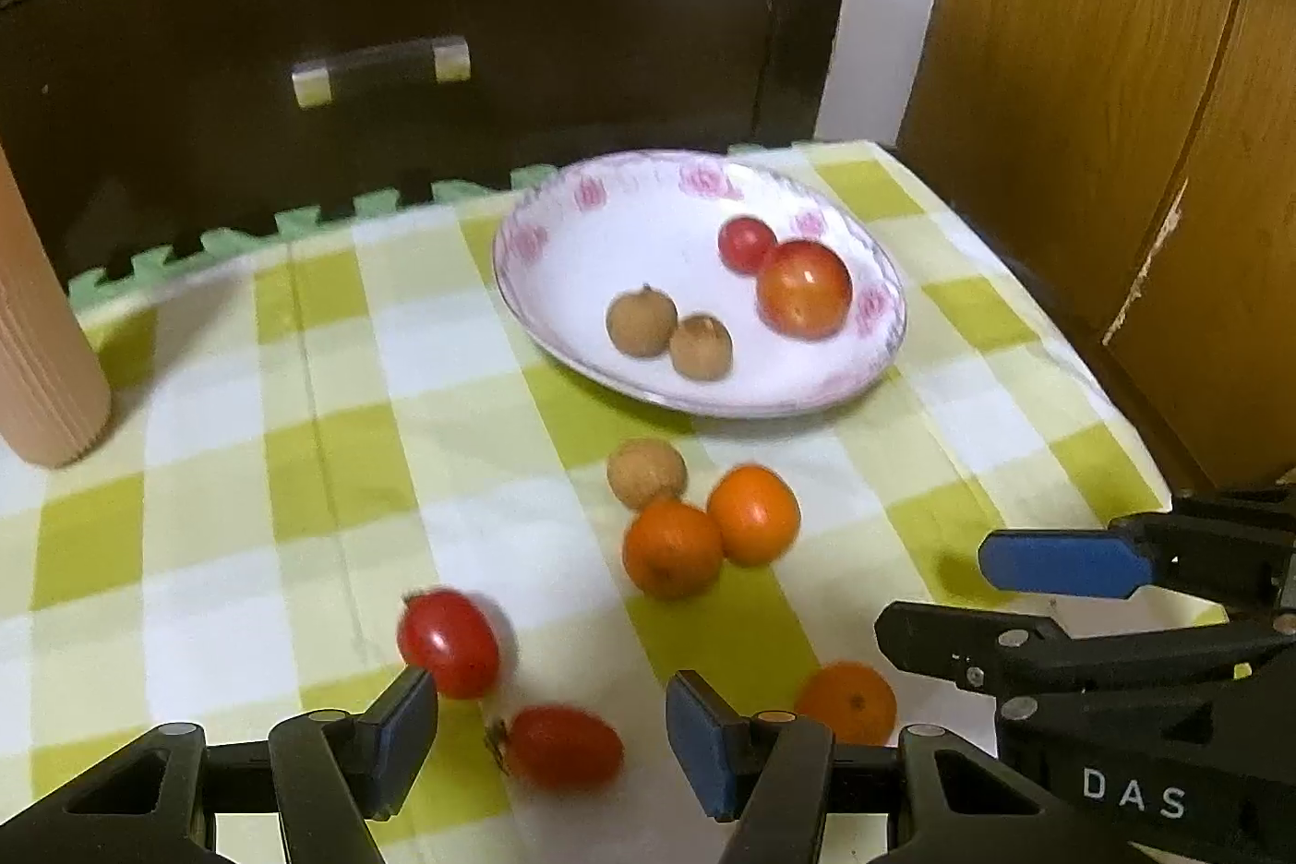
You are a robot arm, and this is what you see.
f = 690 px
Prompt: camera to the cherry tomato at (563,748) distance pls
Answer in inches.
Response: 7.3 in

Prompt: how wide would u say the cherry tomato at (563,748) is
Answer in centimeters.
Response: 3.4 cm

